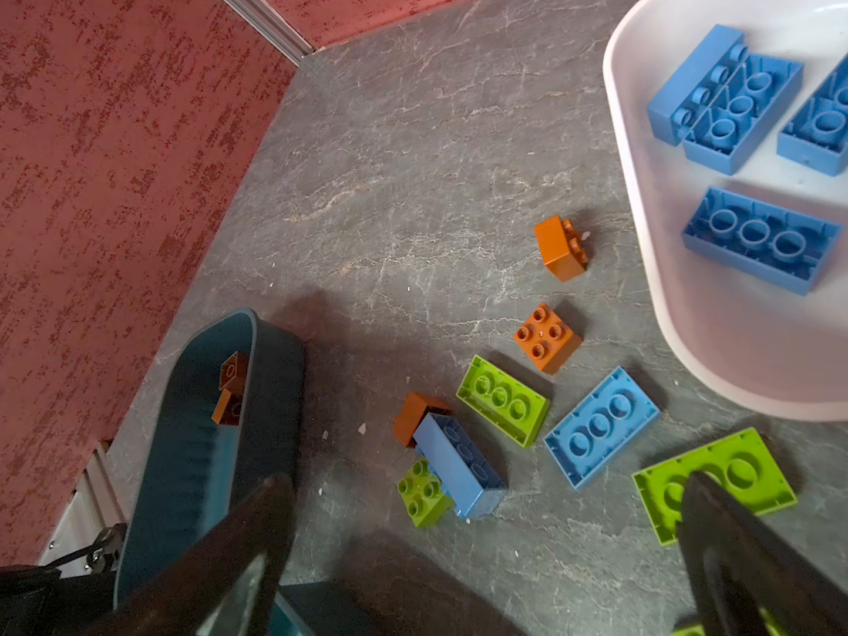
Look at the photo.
After turning the printed photo 360 degrees, which side of the orange brick near 422,404 is the blue brick near 618,409 on, left or right? -> Right.
In the camera image, the orange brick near 422,404 is present on which side of the blue brick near 618,409: right or left? -> Left.
